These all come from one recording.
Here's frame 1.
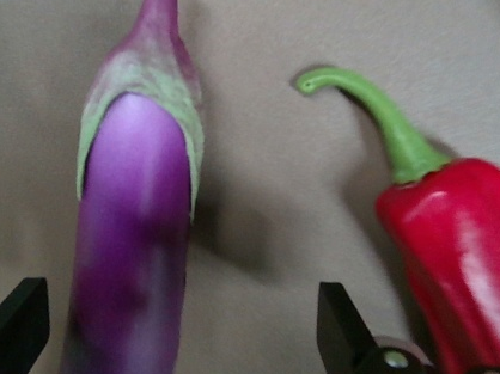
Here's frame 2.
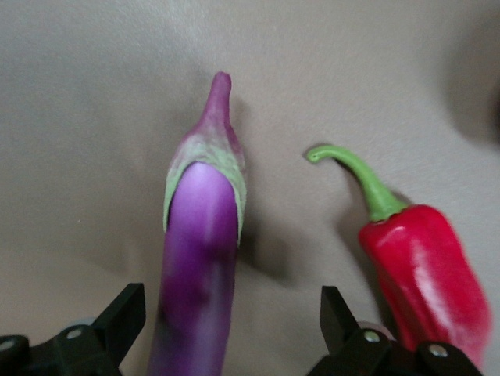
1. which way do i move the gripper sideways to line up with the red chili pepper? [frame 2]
Right
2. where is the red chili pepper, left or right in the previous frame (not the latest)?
Right
